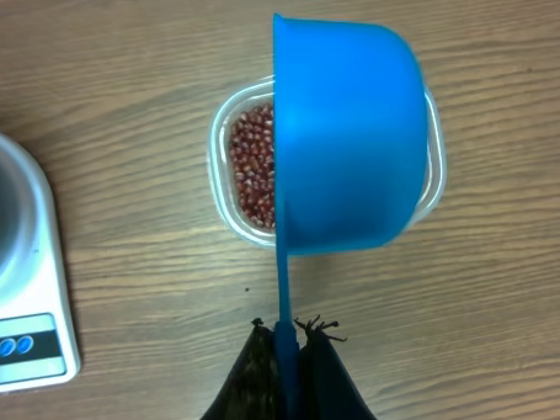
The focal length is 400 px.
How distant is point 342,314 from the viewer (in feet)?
1.143

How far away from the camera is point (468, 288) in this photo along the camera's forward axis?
34.6 centimetres

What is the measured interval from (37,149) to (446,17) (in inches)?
14.61

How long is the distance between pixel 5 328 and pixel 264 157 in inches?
9.89

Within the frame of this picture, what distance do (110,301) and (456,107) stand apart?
344 millimetres

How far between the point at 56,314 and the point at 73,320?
0.079ft

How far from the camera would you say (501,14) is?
33.8 centimetres

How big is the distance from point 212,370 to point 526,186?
0.321 meters

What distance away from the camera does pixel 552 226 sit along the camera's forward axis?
342 millimetres

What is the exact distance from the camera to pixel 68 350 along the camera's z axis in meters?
0.336

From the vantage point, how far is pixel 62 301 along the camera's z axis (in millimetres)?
333

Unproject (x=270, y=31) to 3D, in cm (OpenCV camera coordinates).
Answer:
(-0.8, -15.4, 34.2)

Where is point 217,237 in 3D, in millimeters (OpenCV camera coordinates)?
(-53, 23, 348)

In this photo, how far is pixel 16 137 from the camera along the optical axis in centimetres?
34.8

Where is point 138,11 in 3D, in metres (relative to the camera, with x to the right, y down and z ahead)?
(-0.120, -0.169, 0.343)

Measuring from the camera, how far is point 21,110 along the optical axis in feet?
1.138

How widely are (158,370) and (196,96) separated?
0.239m

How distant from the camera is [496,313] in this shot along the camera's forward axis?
1.136 feet
